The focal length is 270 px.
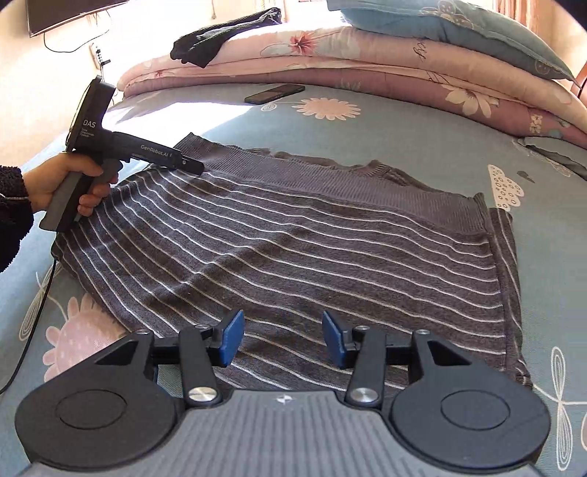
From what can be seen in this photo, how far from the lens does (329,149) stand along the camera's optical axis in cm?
39.8

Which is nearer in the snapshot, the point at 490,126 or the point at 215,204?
the point at 215,204

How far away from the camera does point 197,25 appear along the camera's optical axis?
1496 millimetres

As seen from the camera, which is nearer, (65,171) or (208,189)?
(65,171)

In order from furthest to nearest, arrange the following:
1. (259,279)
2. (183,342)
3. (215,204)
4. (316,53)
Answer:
(316,53) > (215,204) > (259,279) > (183,342)

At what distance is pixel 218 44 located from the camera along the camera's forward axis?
67.7cm

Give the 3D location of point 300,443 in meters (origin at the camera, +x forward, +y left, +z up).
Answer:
(0.043, -0.003, -0.036)

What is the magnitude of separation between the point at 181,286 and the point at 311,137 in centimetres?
33.3

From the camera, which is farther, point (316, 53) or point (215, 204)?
point (316, 53)

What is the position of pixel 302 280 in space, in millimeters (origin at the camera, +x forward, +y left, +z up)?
(228, -14, -23)

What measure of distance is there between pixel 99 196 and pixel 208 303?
20.3cm

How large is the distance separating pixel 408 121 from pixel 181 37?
29.98 inches

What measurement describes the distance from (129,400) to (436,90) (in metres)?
0.776

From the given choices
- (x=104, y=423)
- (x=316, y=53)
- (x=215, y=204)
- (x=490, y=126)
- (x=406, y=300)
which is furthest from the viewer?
(x=316, y=53)

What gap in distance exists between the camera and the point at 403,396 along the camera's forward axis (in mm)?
53

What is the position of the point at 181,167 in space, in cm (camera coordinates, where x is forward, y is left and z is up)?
(32.3, 13.4, 11.0)

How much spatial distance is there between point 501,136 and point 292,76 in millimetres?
606

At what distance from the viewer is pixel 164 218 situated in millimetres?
307

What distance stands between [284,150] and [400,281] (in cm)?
28.4

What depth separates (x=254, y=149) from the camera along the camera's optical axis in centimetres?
40.4

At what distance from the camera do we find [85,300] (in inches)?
9.62

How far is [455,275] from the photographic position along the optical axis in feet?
0.702

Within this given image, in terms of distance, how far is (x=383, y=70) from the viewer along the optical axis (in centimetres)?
56.3
